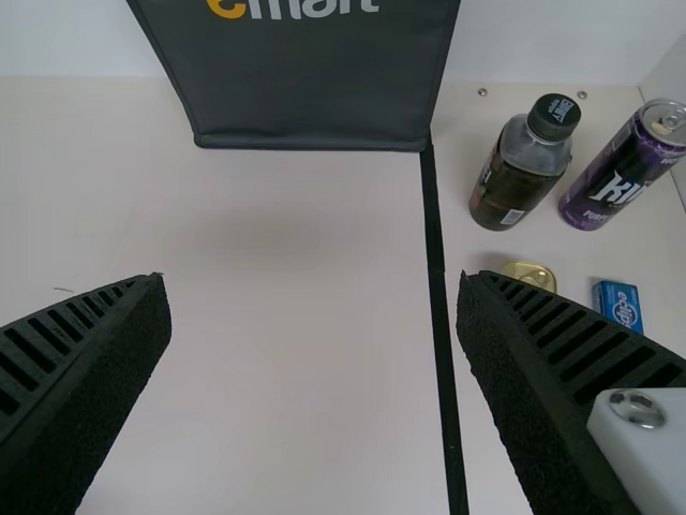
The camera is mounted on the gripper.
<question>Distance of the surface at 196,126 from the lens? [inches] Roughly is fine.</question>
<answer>21 in</answer>
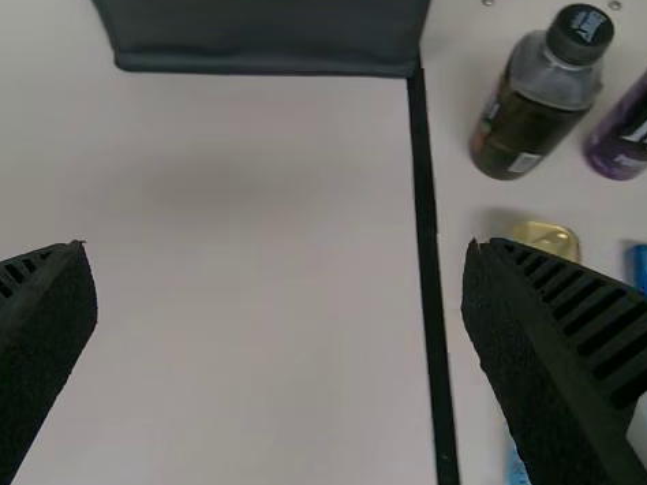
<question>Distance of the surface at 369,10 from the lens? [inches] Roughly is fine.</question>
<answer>18 in</answer>
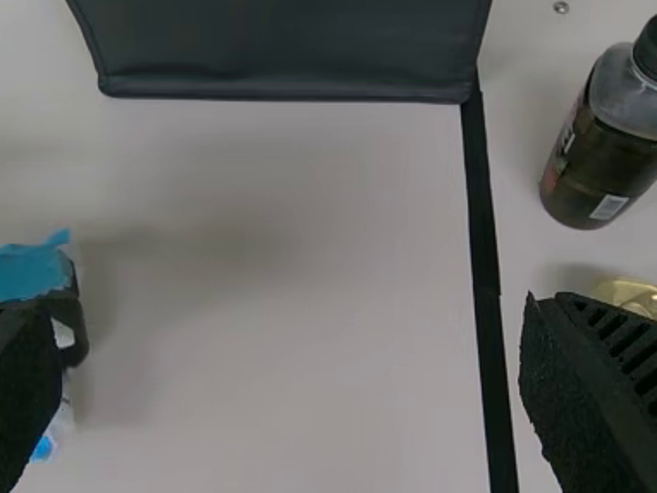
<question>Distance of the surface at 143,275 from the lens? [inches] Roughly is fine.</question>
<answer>19 in</answer>
